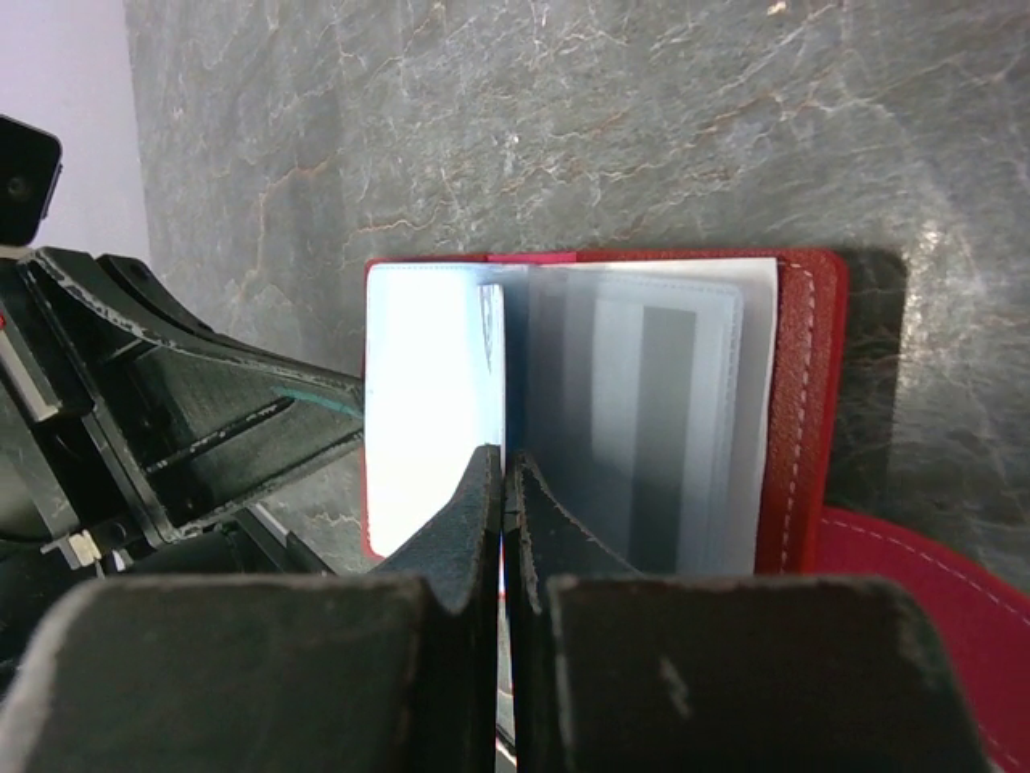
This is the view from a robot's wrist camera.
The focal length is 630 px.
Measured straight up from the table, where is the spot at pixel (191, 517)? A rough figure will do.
It's 0.07 metres up.
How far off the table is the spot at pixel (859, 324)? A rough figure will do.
It's 0.00 metres up.
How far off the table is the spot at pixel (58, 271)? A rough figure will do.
It's 0.09 metres up.
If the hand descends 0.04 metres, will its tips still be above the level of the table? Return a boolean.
False.
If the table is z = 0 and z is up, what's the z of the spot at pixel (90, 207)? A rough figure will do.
Its height is 0.03 metres.
